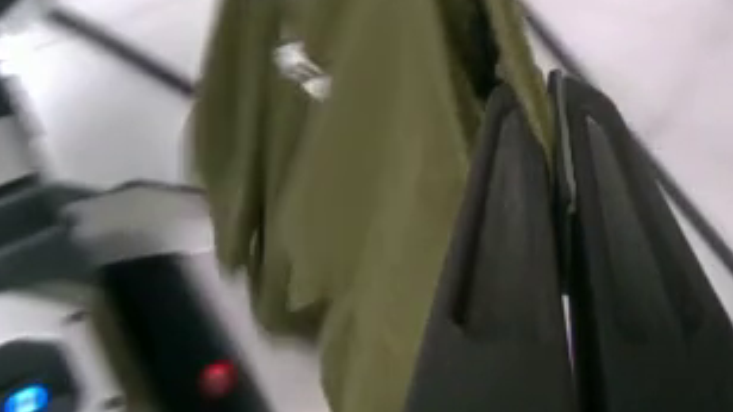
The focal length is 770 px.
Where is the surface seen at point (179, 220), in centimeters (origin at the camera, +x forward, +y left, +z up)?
(78.9, 17.9, -1.1)

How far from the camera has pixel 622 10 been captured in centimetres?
121.3

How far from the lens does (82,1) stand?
3.811 ft

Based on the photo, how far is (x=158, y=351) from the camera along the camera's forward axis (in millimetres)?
751

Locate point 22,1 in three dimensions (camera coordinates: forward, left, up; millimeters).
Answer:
(1157, 493, 299)

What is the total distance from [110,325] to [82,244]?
0.222 feet

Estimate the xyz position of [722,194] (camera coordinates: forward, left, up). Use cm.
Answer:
(110.0, -53.2, 1.5)

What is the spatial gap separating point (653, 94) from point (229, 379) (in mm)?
782

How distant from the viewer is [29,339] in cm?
51.8

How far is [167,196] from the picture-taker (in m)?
0.808

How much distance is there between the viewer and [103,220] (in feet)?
2.579

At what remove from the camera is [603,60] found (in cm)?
117.6

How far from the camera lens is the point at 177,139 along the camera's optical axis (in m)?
1.094

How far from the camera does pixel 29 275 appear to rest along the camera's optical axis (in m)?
0.544
